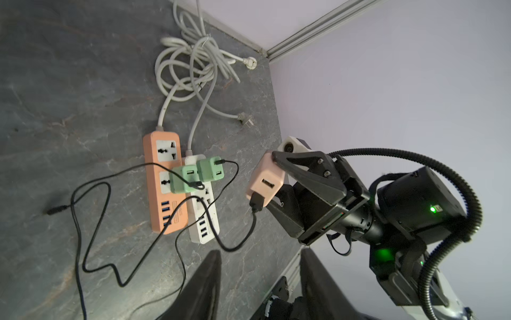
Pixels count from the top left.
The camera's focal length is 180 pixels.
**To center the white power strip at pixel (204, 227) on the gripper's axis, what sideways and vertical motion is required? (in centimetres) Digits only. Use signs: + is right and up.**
(-10.2, -18.2)

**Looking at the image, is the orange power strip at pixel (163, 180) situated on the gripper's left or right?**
left

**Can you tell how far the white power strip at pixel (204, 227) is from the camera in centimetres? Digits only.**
34.9

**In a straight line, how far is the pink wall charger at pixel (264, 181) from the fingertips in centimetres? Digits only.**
7.9

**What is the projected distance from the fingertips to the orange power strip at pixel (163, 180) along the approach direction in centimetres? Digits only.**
18.8

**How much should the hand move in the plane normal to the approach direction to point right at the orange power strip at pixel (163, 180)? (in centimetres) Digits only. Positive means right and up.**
(-15.7, -7.8)

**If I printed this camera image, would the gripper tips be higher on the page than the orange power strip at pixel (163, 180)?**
no

